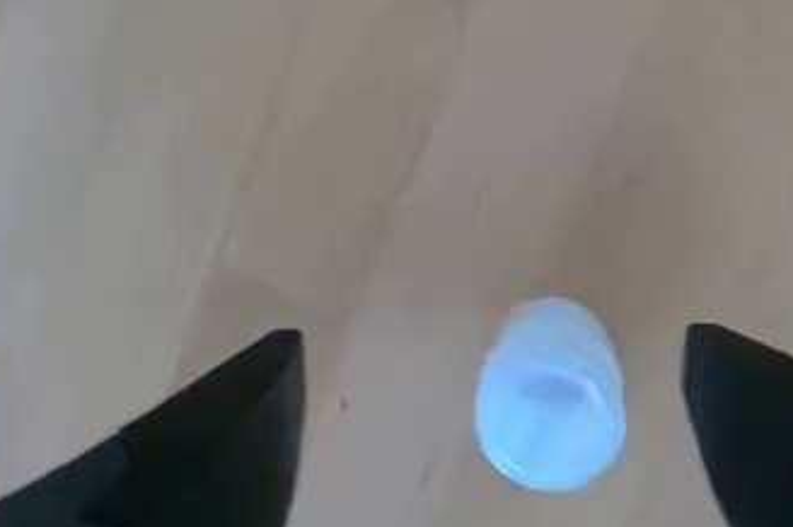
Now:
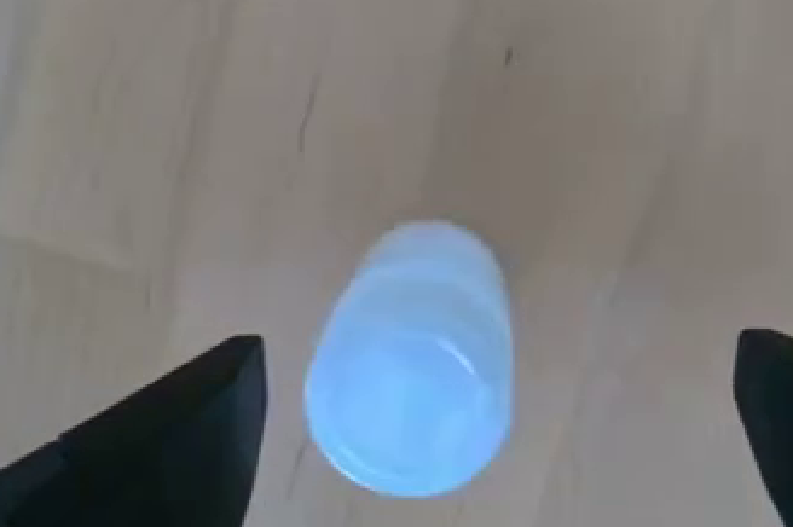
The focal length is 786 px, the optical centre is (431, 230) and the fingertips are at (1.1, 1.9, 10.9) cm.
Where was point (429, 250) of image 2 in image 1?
[559, 317]
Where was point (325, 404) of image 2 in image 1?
[491, 415]
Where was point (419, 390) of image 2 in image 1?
[556, 413]
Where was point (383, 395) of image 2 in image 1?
[533, 412]
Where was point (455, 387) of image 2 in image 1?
[583, 414]
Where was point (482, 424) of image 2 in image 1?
[600, 442]
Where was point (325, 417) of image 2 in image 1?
[492, 429]
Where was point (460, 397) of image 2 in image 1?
[585, 421]
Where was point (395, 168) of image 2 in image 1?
[534, 253]
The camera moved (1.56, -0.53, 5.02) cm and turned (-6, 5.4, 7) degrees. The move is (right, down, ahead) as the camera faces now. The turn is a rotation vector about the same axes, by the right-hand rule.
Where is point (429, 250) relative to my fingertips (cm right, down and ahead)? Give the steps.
In image 1: (559, 317)
Lens distortion: small
With the camera's turn undone = (559, 317) rotated by (6, -5.4, -7) degrees = (488, 223)
Disparity in x = 488 - 429 = 59 px
Pixels from centre = 488 - 431 = 57 px
Depth = (focal length * move right - pixels from centre * move ahead) / disparity = (786 * 1.56 - 57 * 5.02) / 59 = (1226.16 - 286.14) / 59 = 940.02 / 59 = 15.9 cm
Right of the camera = (x - centre x) * depth / focal length = (429 - 431) * 15.9 / 786 = 0.0 cm
Down from the camera = (y - centre y) * depth / focal length = (250 - 230) * 15.9 / 786 = 0.4 cm
Offset = (right, down, depth) - fingertips = (0.0, 0.4, 15.9) - (1.1, 1.9, 10.9) = (-1.1, -1.5, 5.0) cm
If I closed now, would that point be between the fingertips? no
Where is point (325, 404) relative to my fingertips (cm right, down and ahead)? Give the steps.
In image 1: (491, 415)
Lens distortion: small
With the camera's turn undone = (491, 415) rotated by (6, -5.4, -7) degrees = (433, 326)
Disparity in x = 433 - 325 = 108 px
Pixels from centre = 433 - 431 = 2 px
Depth = (focal length * move right - pixels from centre * move ahead) / disparity = (786 * 1.56 - 2 * 5.02) / 108 = (1226.16 - 10.04) / 108 = 1216.12 / 108 = 11.3 cm
Right of the camera = (x - centre x) * depth / focal length = (325 - 431) * 11.3 / 786 = -1.5 cm
Down from the camera = (y - centre y) * depth / focal length = (404 - 230) * 11.3 / 786 = 2.5 cm
Offset = (right, down, depth) - fingertips = (-1.5, 2.5, 11.3) - (1.1, 1.9, 10.9) = (-2.6, 0.6, 0.4) cm
If I closed now, would that point be between the fingertips? maybe
